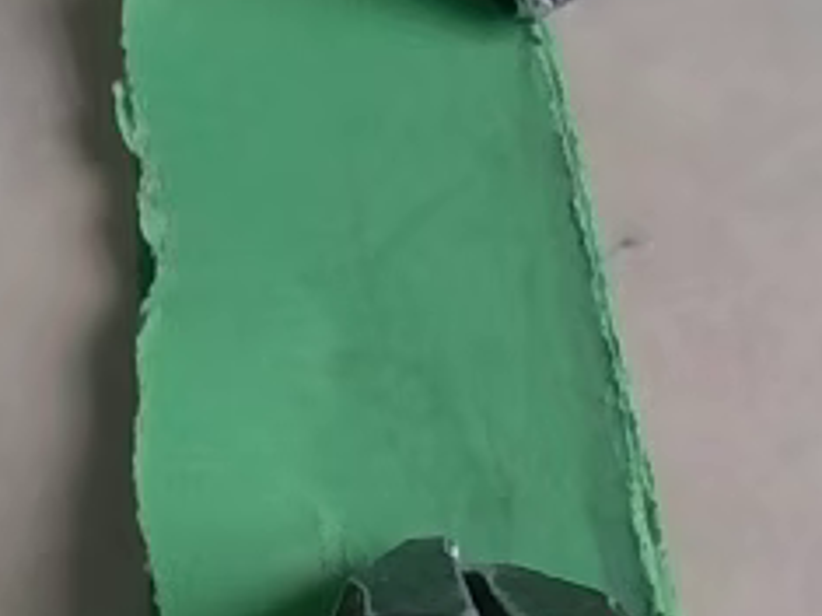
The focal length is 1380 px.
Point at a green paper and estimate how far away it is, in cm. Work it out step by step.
Position in the image: (379, 334)
Edges: (141, 213), (581, 184)
Apparent size = sqrt((581 - 141)**2 + (213 - 184)**2) = 441 px
Actual size ~ 3.9 cm
Depth = focal length * actual size / apparent size = 1380 * 3.9 / 441 = 12.2 cm
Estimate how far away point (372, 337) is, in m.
0.115
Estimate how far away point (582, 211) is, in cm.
12.3
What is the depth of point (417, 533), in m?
0.109
